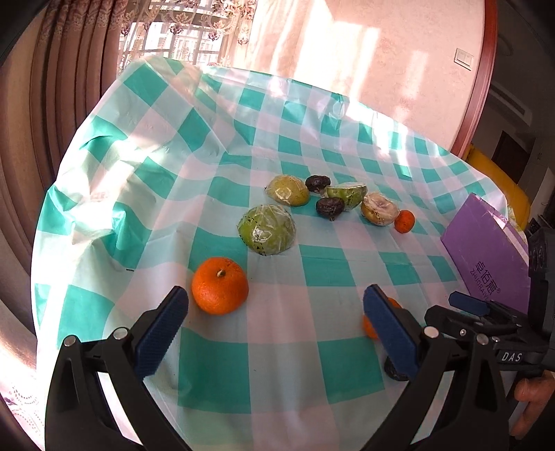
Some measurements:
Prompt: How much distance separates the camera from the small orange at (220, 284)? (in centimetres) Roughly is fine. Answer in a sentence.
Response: The camera depth at the small orange at (220, 284) is 14 cm.

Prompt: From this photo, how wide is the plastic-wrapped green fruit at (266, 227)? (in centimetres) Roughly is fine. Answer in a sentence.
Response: The width across the plastic-wrapped green fruit at (266, 227) works out to 5 cm.

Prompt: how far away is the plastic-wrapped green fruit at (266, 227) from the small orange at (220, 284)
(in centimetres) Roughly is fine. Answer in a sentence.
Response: Measured in 3D, the distance from the small orange at (220, 284) to the plastic-wrapped green fruit at (266, 227) is 8 cm.

